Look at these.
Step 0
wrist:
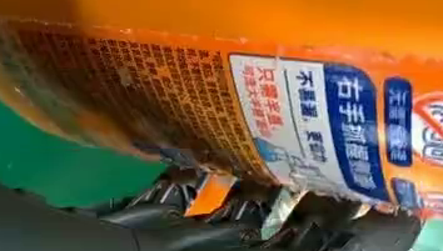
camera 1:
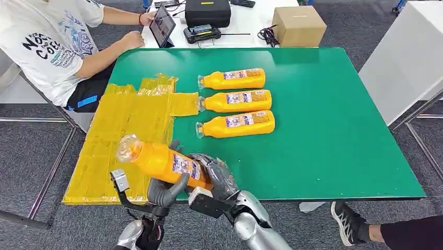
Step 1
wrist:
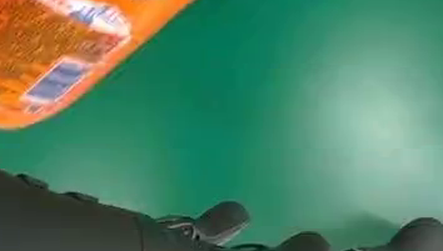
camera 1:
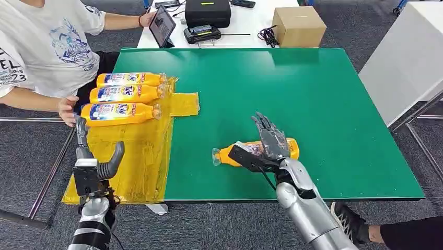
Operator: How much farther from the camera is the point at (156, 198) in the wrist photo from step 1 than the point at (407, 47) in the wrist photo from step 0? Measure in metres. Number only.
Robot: 0.405
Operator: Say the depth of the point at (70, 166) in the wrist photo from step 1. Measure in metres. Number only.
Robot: 0.426
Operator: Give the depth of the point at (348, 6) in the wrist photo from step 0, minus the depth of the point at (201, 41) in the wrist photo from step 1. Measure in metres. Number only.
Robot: -0.224
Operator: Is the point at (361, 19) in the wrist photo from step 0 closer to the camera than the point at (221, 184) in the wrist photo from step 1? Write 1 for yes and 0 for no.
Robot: 1
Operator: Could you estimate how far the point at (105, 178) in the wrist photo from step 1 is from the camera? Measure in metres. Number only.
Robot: 0.449
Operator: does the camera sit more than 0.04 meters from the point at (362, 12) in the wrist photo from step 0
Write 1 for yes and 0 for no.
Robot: 1
